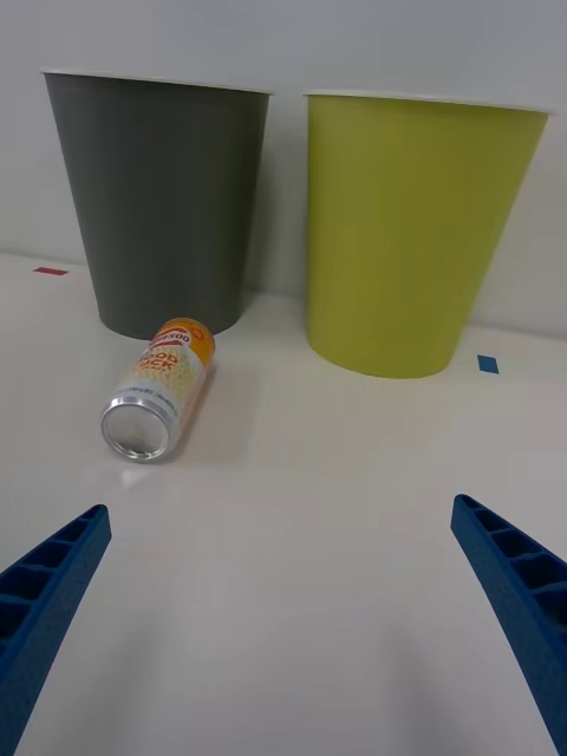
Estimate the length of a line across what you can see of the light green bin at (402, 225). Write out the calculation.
Actual size ≈ 22.7 cm
Edge pixels: (402, 376), (428, 100)
Size in pixels = √((428 − 402)² + (376 − 100)²) = 277 px
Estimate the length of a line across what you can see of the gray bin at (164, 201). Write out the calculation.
Actual size ≈ 22.9 cm
Edge pixels: (129, 336), (156, 81)
Size in pixels = √((156 − 129)² + (336 − 81)²) = 256 px
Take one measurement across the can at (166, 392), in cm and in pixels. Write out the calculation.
Actual size ≈ 5.0 cm
Edge pixels: (132, 370), (191, 409)
Size in pixels = √((191 − 132)² + (409 − 370)²) = 71 px
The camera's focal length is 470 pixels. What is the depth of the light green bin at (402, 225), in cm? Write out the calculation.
Depth = focal length × actual size ÷ size in pixels = 470 × 22.7 ÷ 277 = 38.5 cm
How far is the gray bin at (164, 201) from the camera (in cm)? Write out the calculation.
Depth = focal length × actual size ÷ size in pixels = 470 × 22.9 ÷ 256 = 42.0 cm
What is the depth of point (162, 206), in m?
0.395
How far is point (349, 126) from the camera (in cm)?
34.2
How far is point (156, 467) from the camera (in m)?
0.314
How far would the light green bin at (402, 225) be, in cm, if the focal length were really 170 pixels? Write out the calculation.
Depth = focal length × actual size ÷ size in pixels = 170 × 22.7 ÷ 277 = 13.9 cm
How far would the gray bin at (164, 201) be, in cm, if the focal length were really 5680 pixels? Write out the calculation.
Depth = focal length × actual size ÷ size in pixels = 5680 × 22.9 ÷ 256 = 508.1 cm
